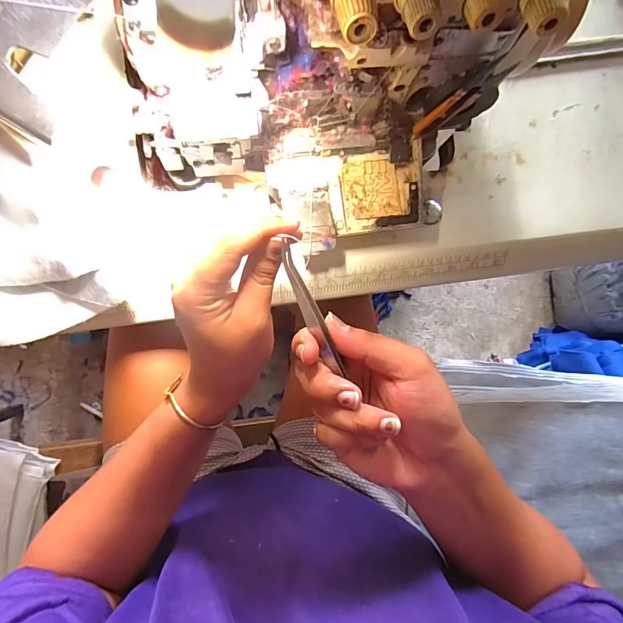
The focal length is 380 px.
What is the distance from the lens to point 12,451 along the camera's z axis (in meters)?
0.543

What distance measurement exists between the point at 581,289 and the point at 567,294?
52mm

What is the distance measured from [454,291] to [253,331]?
1034 millimetres

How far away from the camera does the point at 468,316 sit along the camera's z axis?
1158 millimetres

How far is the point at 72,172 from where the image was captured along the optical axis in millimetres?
338

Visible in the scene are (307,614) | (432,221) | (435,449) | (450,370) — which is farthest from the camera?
(450,370)

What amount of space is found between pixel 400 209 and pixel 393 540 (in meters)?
0.285

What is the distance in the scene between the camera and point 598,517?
0.485 metres

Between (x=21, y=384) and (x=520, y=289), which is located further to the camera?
(x=520, y=289)

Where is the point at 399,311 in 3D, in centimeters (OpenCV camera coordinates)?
(25.8, -0.1, 113.2)

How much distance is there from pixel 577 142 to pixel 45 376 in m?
1.206

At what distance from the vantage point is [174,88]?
27.6cm

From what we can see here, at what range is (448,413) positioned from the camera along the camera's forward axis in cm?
22.9

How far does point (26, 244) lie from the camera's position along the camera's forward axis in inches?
11.57

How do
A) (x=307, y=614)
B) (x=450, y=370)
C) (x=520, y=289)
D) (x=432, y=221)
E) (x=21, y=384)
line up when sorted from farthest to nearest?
1. (x=520, y=289)
2. (x=21, y=384)
3. (x=450, y=370)
4. (x=432, y=221)
5. (x=307, y=614)

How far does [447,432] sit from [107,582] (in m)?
0.277

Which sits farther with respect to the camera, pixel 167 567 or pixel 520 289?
pixel 520 289

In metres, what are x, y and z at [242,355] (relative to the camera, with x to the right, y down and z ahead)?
(-0.044, 0.028, 0.245)

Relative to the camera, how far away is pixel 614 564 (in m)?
0.491

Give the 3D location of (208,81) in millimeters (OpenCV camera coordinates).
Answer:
(-70, -156, 261)

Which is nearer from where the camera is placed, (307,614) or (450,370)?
(307,614)

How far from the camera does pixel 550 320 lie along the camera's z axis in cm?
118.5

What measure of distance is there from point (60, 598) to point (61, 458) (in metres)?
0.400
